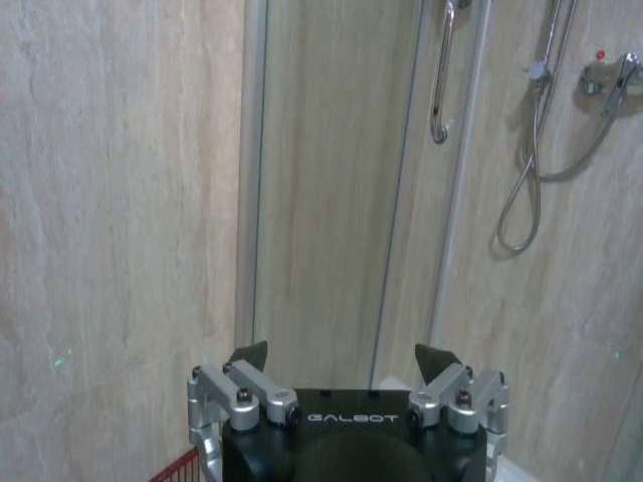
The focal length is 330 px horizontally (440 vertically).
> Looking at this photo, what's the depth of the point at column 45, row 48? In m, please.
0.492 meters
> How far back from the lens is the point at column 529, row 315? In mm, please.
1114 millimeters
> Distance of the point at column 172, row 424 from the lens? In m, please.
0.768 meters
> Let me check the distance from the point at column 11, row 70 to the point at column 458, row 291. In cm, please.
129.7 centimeters
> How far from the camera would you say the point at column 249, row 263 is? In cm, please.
78.6 centimeters
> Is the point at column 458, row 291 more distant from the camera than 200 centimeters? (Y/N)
N
